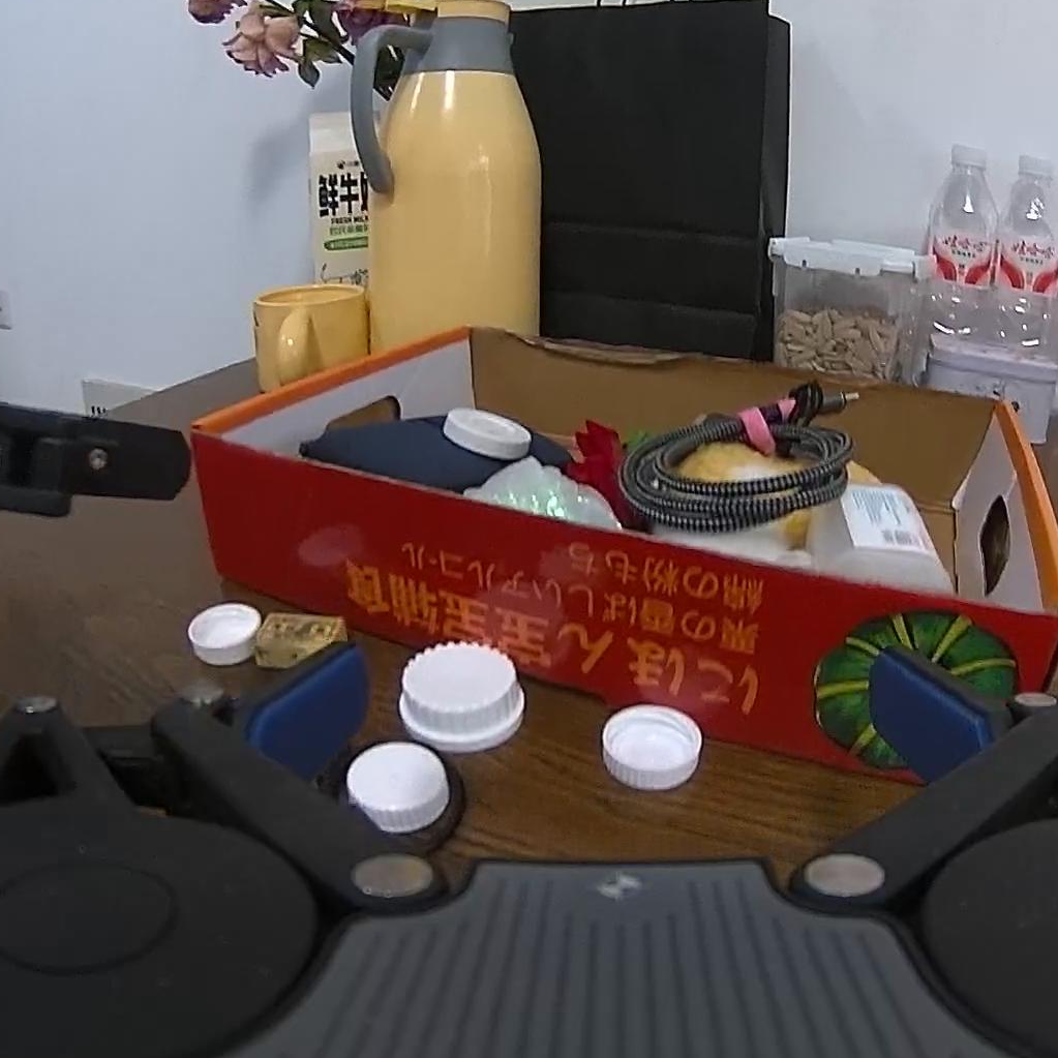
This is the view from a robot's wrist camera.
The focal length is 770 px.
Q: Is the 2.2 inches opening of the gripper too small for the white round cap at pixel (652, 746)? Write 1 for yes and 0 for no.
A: 0
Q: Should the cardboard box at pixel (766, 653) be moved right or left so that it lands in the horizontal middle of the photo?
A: Left.
